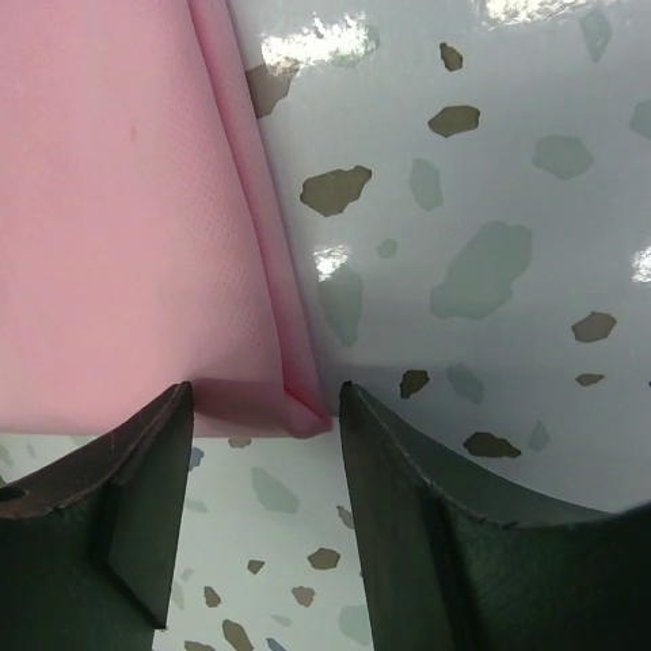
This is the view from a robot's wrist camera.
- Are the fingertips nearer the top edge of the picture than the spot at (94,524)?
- yes
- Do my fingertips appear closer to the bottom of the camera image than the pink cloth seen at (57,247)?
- yes
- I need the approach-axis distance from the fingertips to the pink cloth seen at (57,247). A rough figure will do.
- 4 centimetres
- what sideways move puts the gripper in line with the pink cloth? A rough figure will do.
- left 6 centimetres
